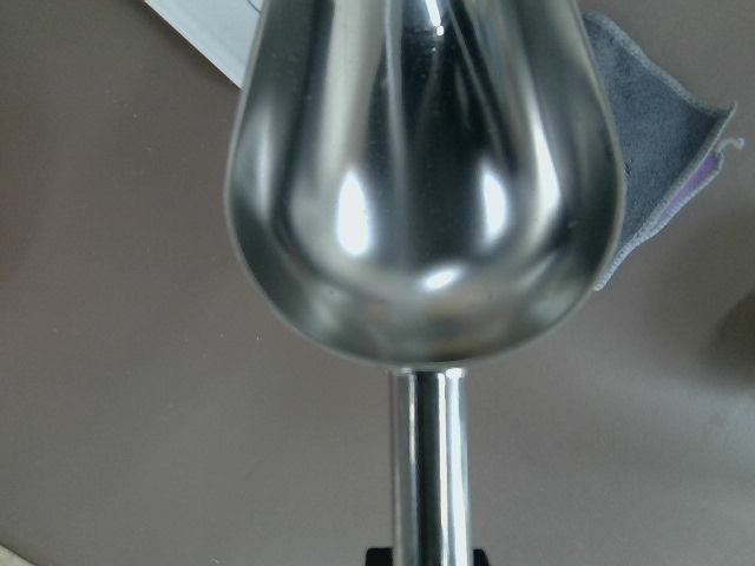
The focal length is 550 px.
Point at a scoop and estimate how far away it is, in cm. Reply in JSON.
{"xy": [426, 189], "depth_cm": 14.1}
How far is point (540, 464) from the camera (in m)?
0.395
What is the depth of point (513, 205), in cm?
14.8
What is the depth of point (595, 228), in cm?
19.5
